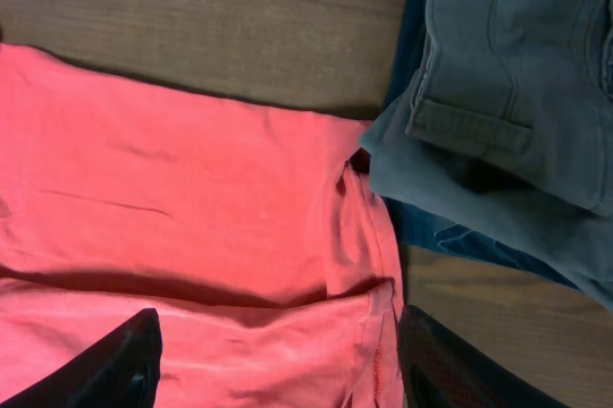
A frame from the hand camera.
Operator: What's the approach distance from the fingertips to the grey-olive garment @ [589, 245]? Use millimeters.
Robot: 76
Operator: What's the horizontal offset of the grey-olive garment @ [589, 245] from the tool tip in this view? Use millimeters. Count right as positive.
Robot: +145
